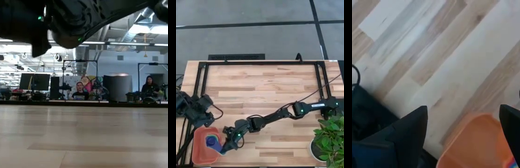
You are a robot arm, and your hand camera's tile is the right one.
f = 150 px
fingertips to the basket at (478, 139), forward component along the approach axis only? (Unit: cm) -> 17.4
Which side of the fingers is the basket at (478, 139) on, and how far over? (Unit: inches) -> right by 2.1
